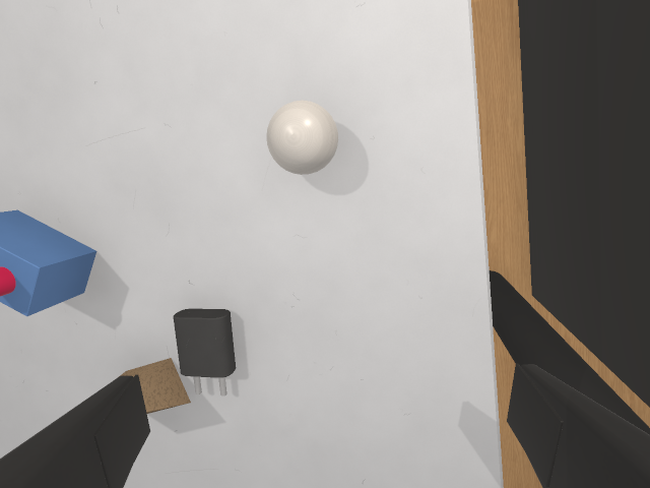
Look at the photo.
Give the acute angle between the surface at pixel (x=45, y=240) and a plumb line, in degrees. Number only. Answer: 0
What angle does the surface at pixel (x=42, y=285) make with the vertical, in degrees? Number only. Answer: 0
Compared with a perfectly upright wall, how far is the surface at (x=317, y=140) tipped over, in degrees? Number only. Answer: 53
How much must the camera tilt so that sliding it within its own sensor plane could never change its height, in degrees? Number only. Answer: 15
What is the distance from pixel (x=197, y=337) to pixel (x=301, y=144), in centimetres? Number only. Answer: 14.5
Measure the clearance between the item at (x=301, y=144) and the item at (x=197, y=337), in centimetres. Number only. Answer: 10.5
